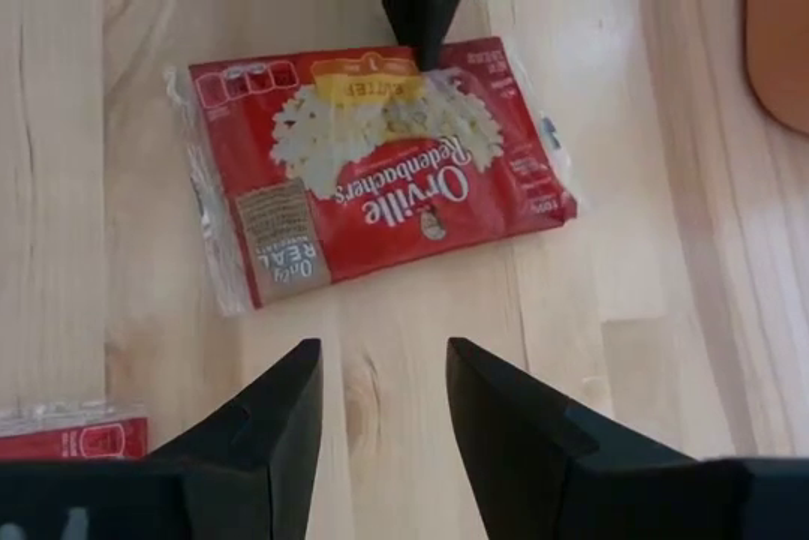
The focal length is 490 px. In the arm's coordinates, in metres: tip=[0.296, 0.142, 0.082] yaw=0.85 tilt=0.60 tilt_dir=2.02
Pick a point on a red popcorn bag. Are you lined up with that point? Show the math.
Red popcorn bag: at (375, 164)
Where the gripper would land if it went straight down: (310, 360)
Offset right in the image ≈ 0.024 m
Offset up in the image ≈ 0.083 m
Image right, in the arm's axes = (cos(yaw), sin(yaw)) = (cos(0.85), sin(0.85)) = (0.660, 0.751)
Image up, in the arm's axes = (-sin(yaw), cos(yaw)) = (-0.751, 0.660)
Move = offset right · image right + offset up · image up = 0.024 · (0.660, 0.751) + 0.083 · (-0.751, 0.660) = (-0.046, 0.073) m
Goal = tip + move = (0.296, 0.142) + (-0.046, 0.073) = (0.250, 0.215) m
Length of the move = √((-0.046)² + 0.073²) = 0.086 m
Lined up (within 0.02 m)? 0.086 ≥ 0.02, so no
